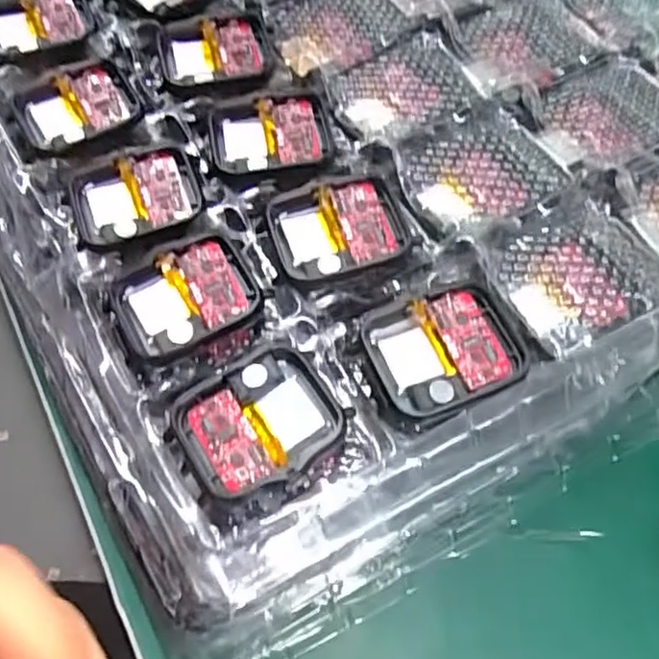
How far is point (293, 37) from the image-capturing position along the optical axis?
28.4cm

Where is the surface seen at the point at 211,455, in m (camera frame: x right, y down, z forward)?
(-0.033, 0.035, 0.184)

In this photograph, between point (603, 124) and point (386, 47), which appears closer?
point (603, 124)

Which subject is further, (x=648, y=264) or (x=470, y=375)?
(x=648, y=264)

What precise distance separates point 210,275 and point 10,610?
0.111 meters

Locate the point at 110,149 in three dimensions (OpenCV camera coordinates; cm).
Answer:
(-7.8, -6.4, 23.9)

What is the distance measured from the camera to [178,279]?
21.4 centimetres

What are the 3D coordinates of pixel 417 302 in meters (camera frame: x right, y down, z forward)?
(0.026, -0.008, 0.204)

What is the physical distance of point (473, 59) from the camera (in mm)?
276

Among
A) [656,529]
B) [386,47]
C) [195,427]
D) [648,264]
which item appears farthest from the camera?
[386,47]

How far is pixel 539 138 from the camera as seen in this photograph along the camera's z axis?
250mm

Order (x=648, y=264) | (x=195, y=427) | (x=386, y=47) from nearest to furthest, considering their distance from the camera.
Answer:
(x=195, y=427)
(x=648, y=264)
(x=386, y=47)

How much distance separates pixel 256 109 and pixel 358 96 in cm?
4.2

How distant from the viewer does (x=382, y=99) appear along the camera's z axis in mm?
267

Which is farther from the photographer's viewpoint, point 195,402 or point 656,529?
point 656,529

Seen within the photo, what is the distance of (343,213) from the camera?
22.5 centimetres

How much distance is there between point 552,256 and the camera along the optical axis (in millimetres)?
223

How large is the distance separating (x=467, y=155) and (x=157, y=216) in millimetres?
112

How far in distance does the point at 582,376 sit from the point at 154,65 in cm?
19.9

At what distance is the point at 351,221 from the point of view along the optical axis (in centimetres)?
22.4

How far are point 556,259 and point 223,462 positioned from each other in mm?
125

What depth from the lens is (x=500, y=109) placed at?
0.257m

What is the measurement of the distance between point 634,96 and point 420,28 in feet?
0.282
